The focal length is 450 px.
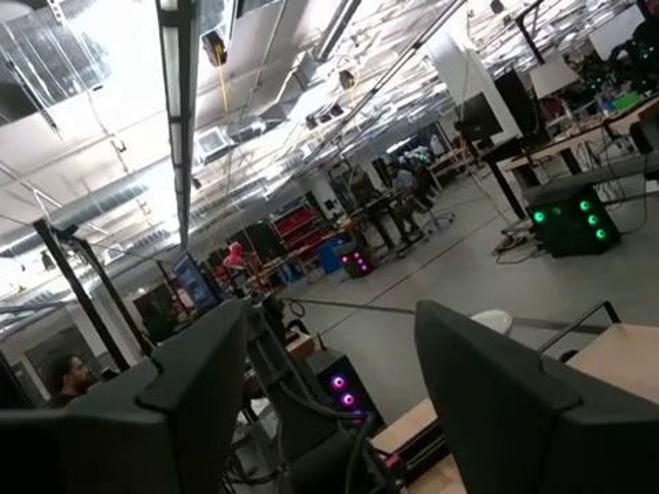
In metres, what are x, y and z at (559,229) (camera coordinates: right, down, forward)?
(1.697, -0.129, 3.443)

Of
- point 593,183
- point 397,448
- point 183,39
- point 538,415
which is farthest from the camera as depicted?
point 593,183

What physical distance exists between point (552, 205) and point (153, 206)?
4132mm

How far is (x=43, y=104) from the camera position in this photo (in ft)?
7.898

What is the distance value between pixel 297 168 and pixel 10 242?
3294 millimetres

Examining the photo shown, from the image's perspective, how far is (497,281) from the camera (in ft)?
12.189

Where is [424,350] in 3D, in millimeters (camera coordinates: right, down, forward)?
(21, 23, 102)

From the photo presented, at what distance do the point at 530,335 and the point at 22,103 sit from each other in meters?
3.184

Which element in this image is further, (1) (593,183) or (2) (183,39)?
(1) (593,183)

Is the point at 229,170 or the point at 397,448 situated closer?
the point at 397,448

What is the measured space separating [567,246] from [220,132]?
3.768 m

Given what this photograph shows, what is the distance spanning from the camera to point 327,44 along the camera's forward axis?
14.901 feet

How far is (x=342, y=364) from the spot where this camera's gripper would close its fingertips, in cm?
259.7

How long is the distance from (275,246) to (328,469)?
5229mm

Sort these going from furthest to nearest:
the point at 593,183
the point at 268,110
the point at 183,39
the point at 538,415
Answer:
1. the point at 268,110
2. the point at 593,183
3. the point at 183,39
4. the point at 538,415

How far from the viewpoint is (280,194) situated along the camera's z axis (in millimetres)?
5562

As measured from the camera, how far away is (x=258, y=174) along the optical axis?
5.469 meters

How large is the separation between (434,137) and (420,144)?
0.603ft

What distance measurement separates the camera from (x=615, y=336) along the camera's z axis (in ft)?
1.852

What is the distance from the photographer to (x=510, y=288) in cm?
348.1

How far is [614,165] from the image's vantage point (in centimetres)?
318.9

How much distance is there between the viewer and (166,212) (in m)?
5.224

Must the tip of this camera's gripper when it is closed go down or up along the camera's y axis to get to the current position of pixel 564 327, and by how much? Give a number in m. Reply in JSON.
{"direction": "down", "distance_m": 0.435}

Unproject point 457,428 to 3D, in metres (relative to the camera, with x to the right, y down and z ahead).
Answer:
(0.025, 0.035, 0.088)

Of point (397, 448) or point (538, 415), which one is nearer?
point (538, 415)

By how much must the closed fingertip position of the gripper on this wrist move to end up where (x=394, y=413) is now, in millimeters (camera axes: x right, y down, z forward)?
(371, 948, 2519)

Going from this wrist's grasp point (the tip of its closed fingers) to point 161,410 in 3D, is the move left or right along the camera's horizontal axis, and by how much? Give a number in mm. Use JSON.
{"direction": "left", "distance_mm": 24}
